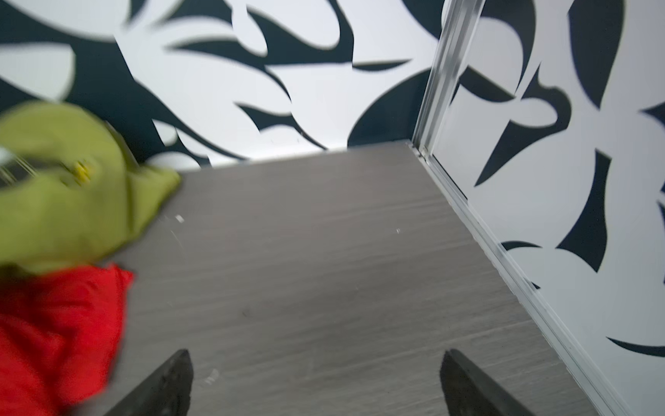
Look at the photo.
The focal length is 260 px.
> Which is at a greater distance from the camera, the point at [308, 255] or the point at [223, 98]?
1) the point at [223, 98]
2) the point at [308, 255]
1
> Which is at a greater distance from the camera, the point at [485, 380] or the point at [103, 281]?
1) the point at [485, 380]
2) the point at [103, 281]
2
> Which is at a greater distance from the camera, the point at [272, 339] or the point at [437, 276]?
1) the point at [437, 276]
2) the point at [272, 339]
1
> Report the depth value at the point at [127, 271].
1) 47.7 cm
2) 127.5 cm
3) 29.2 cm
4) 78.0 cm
3
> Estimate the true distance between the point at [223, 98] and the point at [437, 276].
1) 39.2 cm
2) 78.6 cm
1
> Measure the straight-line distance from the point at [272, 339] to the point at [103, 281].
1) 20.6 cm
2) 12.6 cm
1
